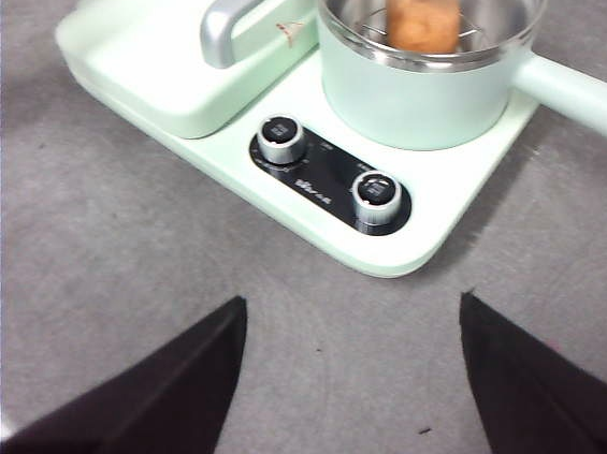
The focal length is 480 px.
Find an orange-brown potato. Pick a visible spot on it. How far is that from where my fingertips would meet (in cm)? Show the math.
Where the fingertips would meet: at (356, 311), depth ≈ 12.3 cm
Orange-brown potato: at (423, 14), depth ≈ 33.0 cm
Ahead = object depth - fingertip depth = 33.0 - 12.3 = 20.7 cm
Right of the fingertips ≈ 4.8 cm
Down from the fingertips ≈ -15.3 cm
Distance = sqrt(ahead^2 + right^2 + down^2) = sqrt(20.7^2 + 4.8^2 + (-15.3)^2) = 26.2 cm
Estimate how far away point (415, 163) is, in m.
0.36
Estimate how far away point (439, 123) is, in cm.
33.9
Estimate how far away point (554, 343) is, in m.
0.34
